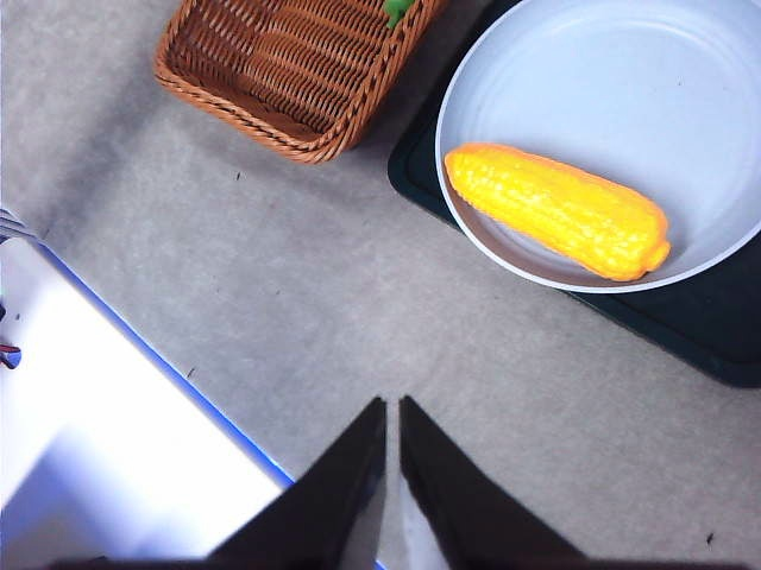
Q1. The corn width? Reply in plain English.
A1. The width across the corn works out to 47 millimeters.

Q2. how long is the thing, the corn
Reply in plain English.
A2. The longest visible dimension of the corn is 136 millimeters.

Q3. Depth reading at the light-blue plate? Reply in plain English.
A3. The camera depth at the light-blue plate is 341 millimeters.

